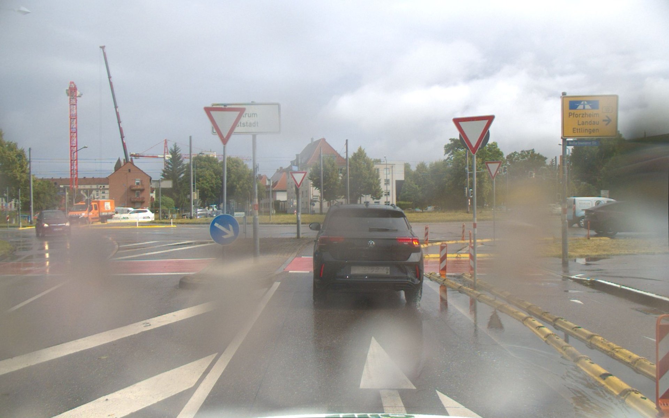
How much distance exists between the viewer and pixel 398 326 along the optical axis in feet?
27.1

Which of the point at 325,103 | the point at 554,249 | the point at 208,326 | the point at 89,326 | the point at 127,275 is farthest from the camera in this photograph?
the point at 554,249

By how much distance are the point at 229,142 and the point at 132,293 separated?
3.29 m

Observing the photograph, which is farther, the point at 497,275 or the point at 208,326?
the point at 497,275

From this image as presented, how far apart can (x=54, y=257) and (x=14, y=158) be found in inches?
2110

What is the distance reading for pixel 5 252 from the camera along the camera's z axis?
72.2ft

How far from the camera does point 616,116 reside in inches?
599

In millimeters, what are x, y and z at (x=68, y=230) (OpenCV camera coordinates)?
(-17240, 1497, 35706)

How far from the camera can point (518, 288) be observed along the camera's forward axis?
11245 millimetres

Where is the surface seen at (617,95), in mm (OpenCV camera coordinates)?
(7483, -2843, 15185)

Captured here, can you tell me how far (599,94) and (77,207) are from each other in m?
55.2

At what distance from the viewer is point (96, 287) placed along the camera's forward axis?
1153 centimetres

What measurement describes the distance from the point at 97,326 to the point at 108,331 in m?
0.61

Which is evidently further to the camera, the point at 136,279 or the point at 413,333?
the point at 136,279

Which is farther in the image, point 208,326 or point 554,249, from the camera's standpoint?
point 554,249

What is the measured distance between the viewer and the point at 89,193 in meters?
51.2

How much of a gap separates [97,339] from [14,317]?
104 inches

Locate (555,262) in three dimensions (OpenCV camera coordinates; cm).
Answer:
(585, 148, 1528)

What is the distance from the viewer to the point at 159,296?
9772 millimetres

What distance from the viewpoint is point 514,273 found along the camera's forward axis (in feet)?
43.7

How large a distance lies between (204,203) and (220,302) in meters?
2.60

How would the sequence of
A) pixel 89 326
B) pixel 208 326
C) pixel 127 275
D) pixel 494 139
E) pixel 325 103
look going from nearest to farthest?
pixel 208 326 < pixel 89 326 < pixel 494 139 < pixel 127 275 < pixel 325 103

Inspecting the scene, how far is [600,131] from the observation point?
15233 mm
